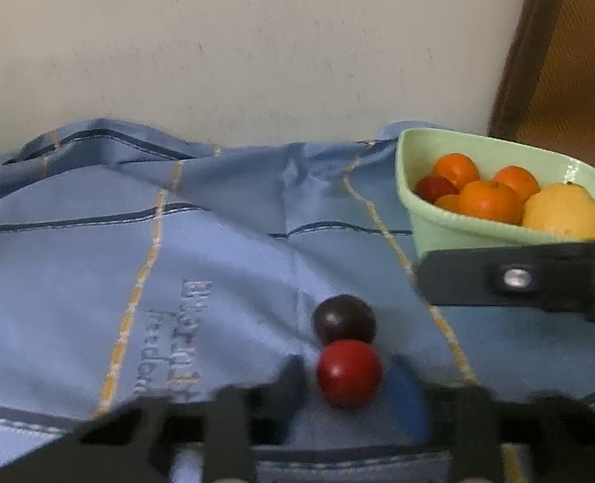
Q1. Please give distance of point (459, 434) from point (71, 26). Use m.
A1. Somewhere around 0.357 m.

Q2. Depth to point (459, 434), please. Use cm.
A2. Close to 7.3 cm.

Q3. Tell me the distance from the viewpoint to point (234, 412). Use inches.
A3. Approximately 3.5 in.

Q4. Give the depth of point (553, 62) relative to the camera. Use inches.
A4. About 12.7 in from the camera.

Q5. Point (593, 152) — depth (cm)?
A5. About 38.3 cm from the camera.

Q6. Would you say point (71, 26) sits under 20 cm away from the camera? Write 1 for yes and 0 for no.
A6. 0

